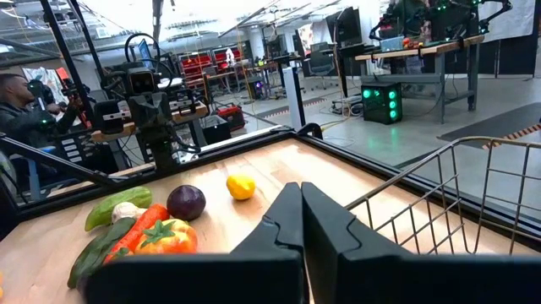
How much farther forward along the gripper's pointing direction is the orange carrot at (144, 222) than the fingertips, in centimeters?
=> It's 28.7cm.
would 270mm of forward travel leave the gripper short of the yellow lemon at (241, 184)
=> Yep
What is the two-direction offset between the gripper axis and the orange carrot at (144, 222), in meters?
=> To center the orange carrot at (144, 222) on the tool axis, the gripper moves 0.218m to the left and 0.212m down.
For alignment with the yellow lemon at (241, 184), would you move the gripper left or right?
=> Left, judging by the image.
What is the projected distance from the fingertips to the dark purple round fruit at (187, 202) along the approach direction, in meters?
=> About 0.321m.
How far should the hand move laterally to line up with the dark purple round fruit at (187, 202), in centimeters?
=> 15.3cm to the left to line up with the dark purple round fruit at (187, 202).
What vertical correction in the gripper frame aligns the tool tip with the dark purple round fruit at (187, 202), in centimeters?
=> The up/down move of the end effector in its own frame that lines it up with the dark purple round fruit at (187, 202) is 19.3cm down.
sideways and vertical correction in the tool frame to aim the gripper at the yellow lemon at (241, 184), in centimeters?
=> The sideways and vertical offset from the gripper's axis to the yellow lemon at (241, 184) is 6.1cm to the left and 17.7cm down.
